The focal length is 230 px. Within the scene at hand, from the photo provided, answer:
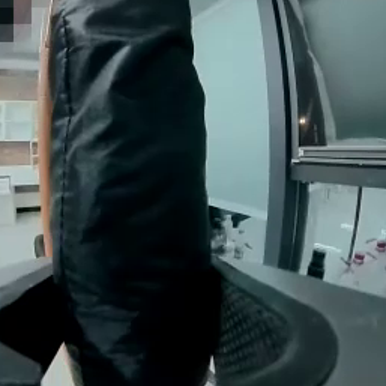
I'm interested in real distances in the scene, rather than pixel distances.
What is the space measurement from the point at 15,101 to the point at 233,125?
376.0 centimetres

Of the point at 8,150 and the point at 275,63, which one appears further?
the point at 8,150

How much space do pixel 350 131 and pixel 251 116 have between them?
1.572ft

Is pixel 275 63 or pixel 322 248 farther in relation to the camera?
pixel 322 248

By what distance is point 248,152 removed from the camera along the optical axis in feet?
3.947

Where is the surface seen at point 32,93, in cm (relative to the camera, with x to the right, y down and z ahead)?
(-275.3, -165.6, 300.8)

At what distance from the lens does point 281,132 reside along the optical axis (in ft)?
2.982

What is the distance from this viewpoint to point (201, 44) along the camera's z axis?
4.221ft

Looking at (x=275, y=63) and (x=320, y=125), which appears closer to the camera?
(x=275, y=63)

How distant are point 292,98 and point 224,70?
0.512 metres

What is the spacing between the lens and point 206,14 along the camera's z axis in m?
1.195

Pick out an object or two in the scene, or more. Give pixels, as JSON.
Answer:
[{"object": "umbrella", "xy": [129, 155]}]

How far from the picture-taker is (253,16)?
980mm

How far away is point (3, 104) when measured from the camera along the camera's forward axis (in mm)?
2727

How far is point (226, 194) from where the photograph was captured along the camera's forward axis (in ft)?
4.509

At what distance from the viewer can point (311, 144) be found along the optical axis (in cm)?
99.2

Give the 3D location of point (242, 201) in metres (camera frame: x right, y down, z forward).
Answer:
(0.274, 0.052, 1.290)

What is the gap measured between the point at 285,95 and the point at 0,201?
12.116 feet
